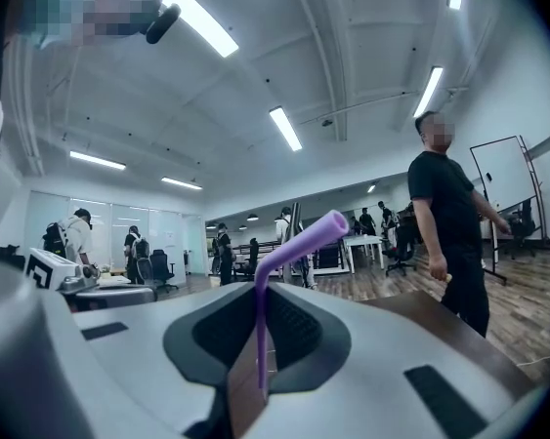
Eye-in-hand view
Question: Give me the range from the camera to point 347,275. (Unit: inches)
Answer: 122.2 in

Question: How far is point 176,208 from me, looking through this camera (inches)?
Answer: 175.4 in

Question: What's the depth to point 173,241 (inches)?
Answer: 164.5 in

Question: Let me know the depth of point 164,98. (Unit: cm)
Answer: 176.9 cm

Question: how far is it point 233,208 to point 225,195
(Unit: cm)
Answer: 67.7 cm

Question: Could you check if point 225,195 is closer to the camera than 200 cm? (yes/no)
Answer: no

